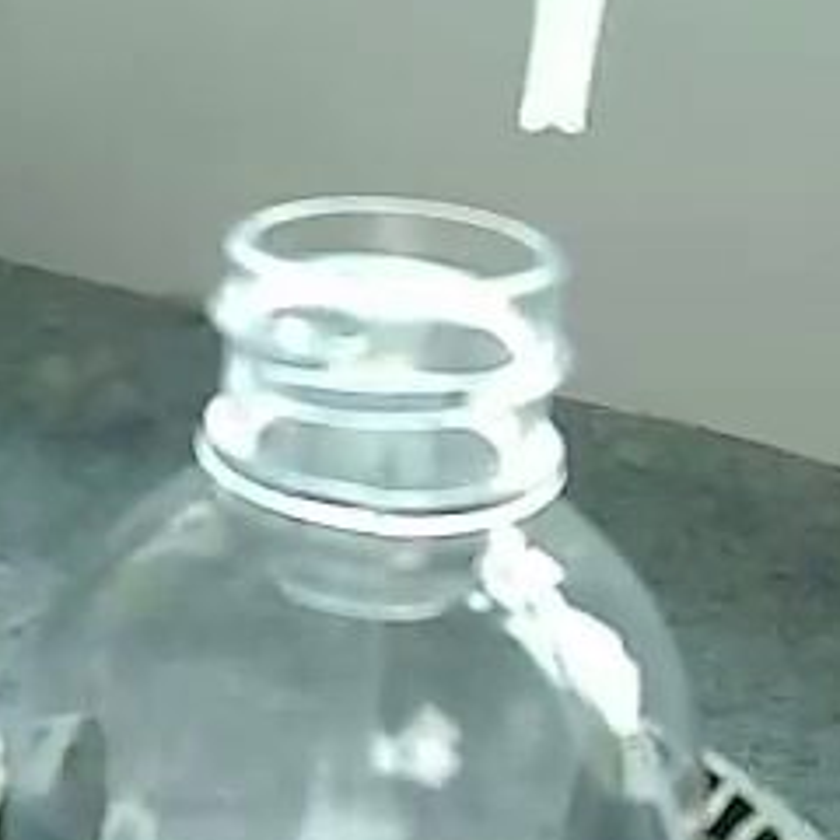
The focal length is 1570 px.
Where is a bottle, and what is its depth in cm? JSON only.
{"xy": [358, 775], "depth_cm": 9.6}
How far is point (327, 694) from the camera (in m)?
0.097
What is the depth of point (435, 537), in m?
0.097
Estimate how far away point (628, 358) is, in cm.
48.8
